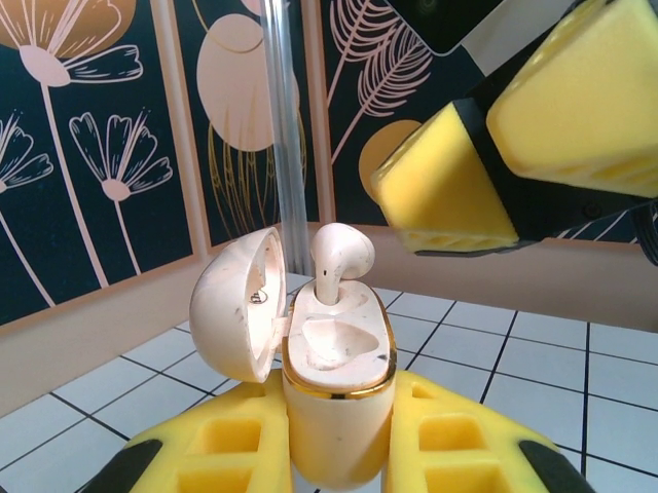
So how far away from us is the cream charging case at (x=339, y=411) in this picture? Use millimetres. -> 68 millimetres
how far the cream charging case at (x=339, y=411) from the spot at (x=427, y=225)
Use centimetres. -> 7 centimetres
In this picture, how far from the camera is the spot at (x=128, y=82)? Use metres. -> 0.59 metres
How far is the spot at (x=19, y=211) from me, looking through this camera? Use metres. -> 0.49 metres
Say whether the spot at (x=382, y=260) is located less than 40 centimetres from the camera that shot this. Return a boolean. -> false
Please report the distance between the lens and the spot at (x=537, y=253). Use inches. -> 27 inches
